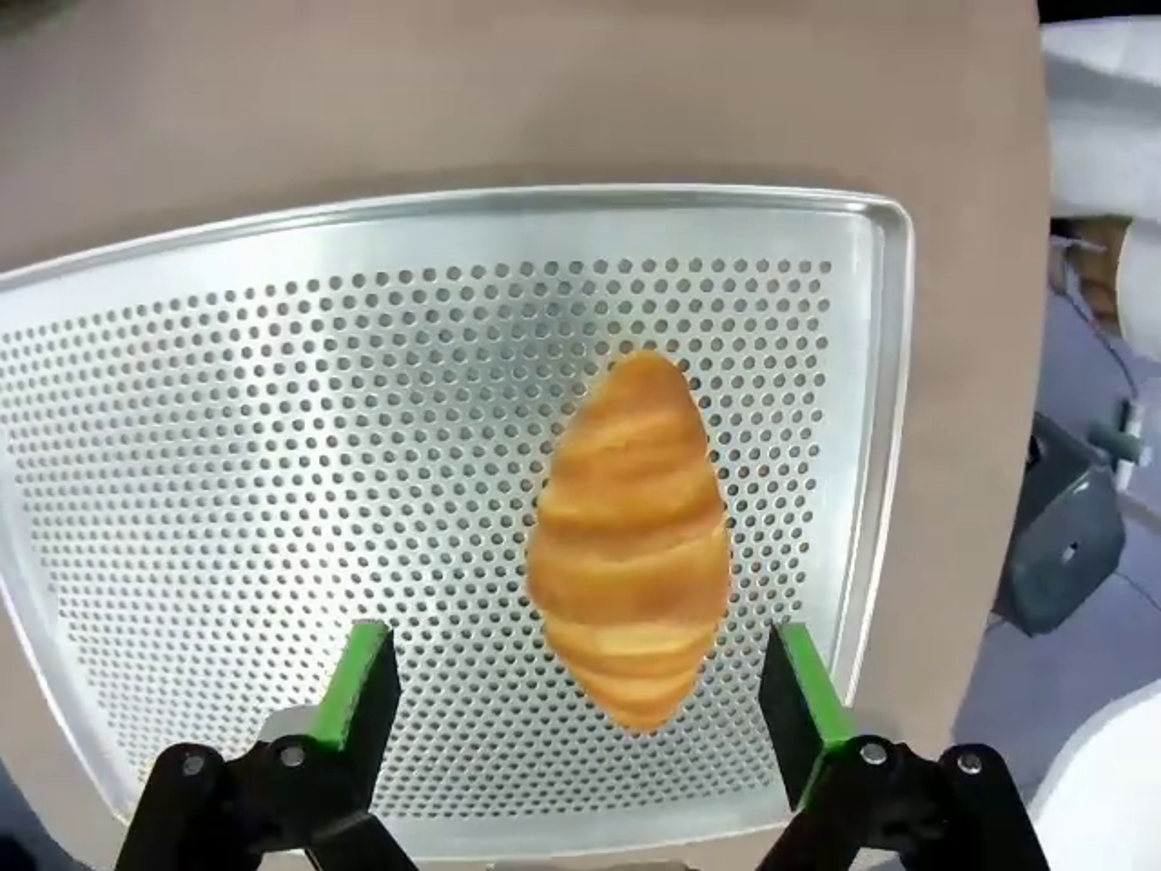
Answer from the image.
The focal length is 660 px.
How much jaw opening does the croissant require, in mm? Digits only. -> 66
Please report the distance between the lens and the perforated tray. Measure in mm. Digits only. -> 226
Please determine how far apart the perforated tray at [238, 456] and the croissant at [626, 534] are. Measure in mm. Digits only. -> 148
